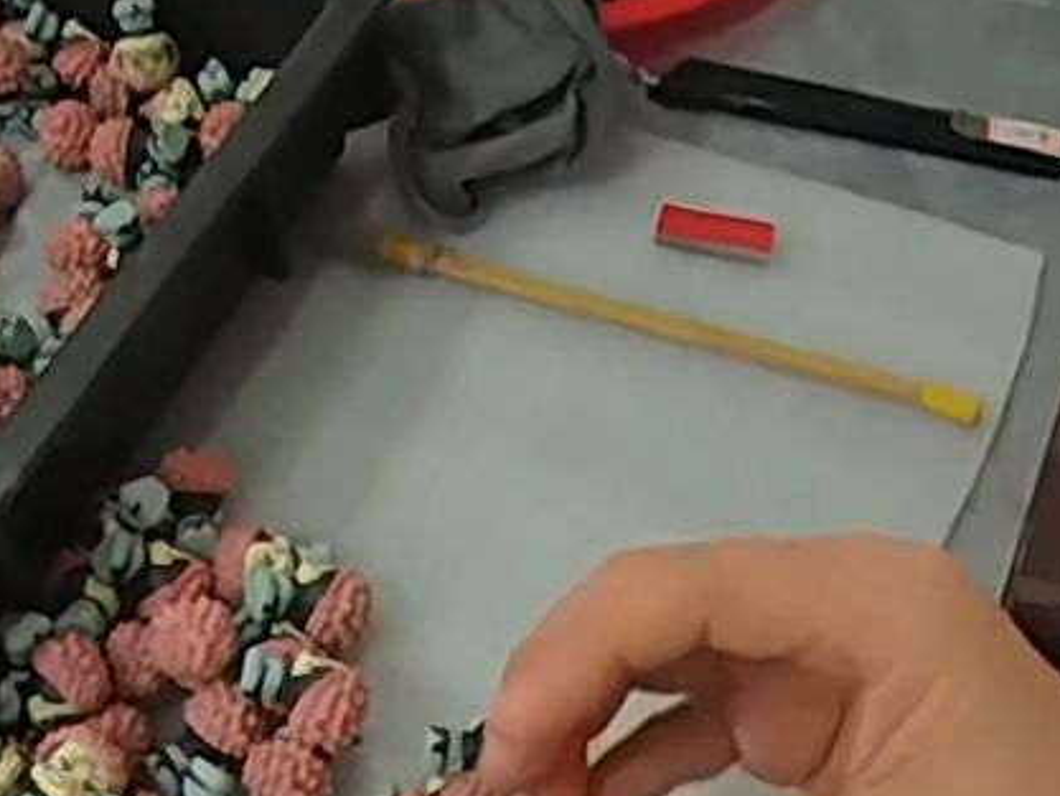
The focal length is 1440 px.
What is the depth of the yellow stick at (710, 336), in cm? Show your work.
Edges: (366, 241), (982, 415)
Physical span ≈ 17.6 cm
Span in pixels = √((982 − 366)² + (415 − 241)²) = 640 px
Depth = focal length × physical span ÷ span in pixels = 1440 × 17.6 ÷ 640 = 39.6 cm
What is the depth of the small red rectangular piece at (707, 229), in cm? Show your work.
Edges: (654, 223), (777, 243)
Physical span ≈ 3.6 cm
Span in pixels = √((777 − 654)² + (243 − 223)²) = 125 px
Depth = focal length × physical span ÷ span in pixels = 1440 × 3.6 ÷ 125 = 41.5 cm
